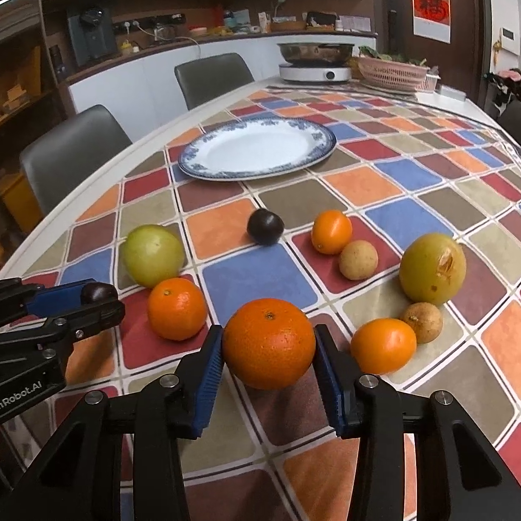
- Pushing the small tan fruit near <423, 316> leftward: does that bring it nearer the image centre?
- yes
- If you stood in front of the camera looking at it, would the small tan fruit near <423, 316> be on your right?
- no
